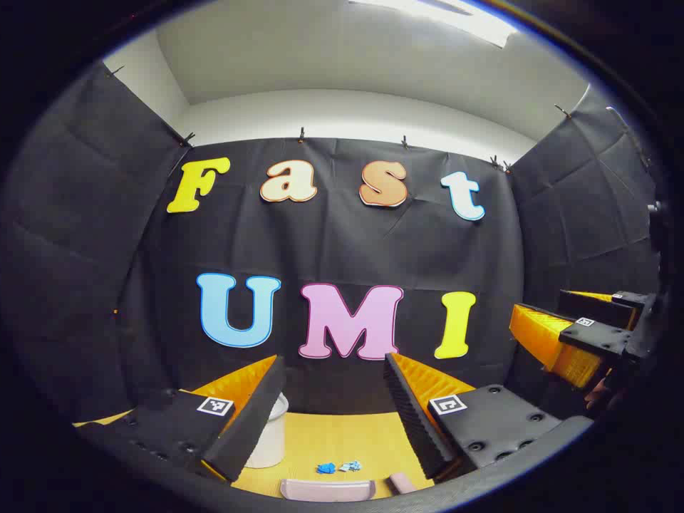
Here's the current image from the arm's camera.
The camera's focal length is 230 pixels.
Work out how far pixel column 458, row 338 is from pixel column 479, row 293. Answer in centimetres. Around 18.7 centimetres, point to point.
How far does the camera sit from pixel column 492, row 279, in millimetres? Looks like 678 millimetres.
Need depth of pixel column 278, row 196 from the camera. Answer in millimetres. Roughly 688 millimetres from the viewpoint.
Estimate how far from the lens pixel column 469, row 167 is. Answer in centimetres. 77.5 centimetres.
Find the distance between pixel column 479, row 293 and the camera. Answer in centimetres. Depth: 67.4 centimetres.
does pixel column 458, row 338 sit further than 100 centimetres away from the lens no
